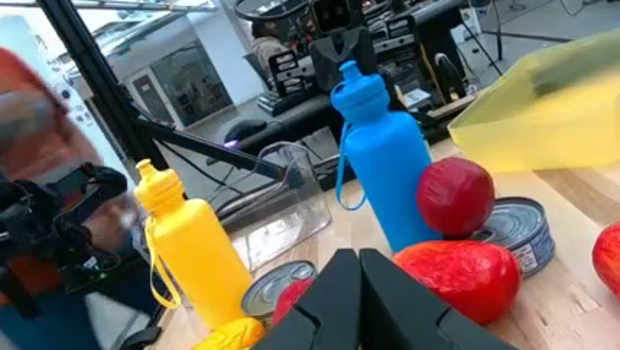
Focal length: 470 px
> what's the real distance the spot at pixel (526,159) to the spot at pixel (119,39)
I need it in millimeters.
5334 millimeters.
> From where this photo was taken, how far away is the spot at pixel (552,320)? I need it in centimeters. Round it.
32 centimeters.
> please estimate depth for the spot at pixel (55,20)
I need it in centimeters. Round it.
71 centimeters.
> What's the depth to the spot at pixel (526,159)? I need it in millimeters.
518 millimeters.
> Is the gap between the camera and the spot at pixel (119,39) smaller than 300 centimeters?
No.
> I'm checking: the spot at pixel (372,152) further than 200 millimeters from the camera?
Yes.
